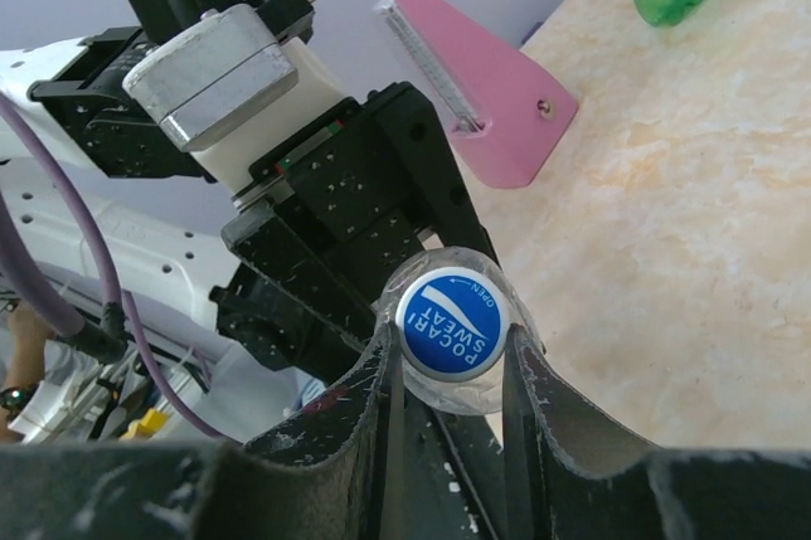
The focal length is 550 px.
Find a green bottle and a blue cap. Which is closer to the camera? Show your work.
Green bottle: at (673, 3), depth ≈ 49.4 cm
Blue cap: at (453, 321), depth ≈ 13.6 cm
Comparison: 13.6 < 49.4
Answer: blue cap
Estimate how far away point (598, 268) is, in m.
0.40
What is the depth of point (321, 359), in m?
0.49
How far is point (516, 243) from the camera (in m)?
0.48
